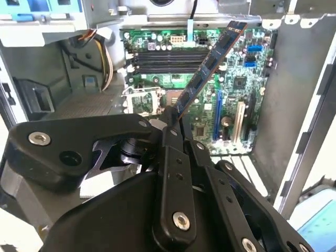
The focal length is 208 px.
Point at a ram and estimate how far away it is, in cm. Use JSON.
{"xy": [207, 69], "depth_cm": 14.4}
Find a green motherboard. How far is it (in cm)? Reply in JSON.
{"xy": [234, 84], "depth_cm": 36.6}
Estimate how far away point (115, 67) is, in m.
0.36
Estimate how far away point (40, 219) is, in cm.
6.1
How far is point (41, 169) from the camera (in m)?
0.06
